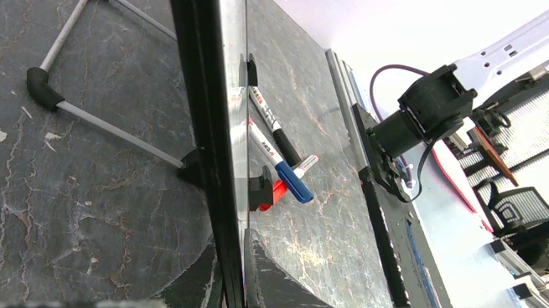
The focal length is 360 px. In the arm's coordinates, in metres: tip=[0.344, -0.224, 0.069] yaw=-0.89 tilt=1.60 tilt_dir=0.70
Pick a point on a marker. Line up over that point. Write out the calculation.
Marker: at (302, 193)
Where the gripper would land: (160, 293)
Gap right in the picture ≈ 0.108 m
Gap up in the picture ≈ 0.116 m
Picture right, in the arm's axes = (cos(yaw), sin(yaw)) = (cos(-0.89), sin(-0.89)) = (0.629, -0.777)
Picture up, in the arm's axes = (-sin(yaw), cos(yaw)) = (0.777, 0.629)
Move = gap right * picture right + gap up * picture up = 0.108 * (0.629, -0.777) + 0.116 * (0.777, 0.629) = (0.158, -0.011) m
Target = tip + move = (0.344, -0.224) + (0.158, -0.011) = (0.502, -0.235) m
Length of the move = sqrt(0.158^2 + (-0.011)^2) = 0.158 m
Lined up to begin with (within 0.02 m)? 0.158 >= 0.02, so no
